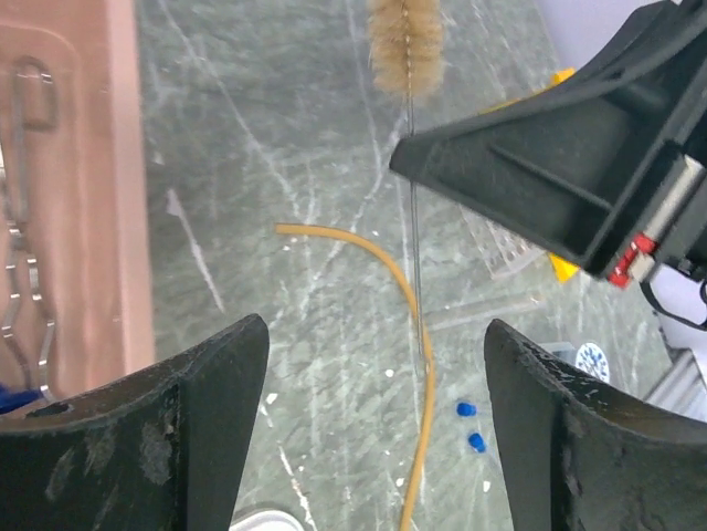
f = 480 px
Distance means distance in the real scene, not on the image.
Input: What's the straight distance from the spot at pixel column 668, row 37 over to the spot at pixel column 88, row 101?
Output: 32.8 cm
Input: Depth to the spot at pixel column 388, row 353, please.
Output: 43.7 cm
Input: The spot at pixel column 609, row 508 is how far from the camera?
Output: 5.9 cm
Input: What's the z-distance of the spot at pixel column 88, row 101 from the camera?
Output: 32.4 cm
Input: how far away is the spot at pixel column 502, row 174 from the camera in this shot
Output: 16.9 cm
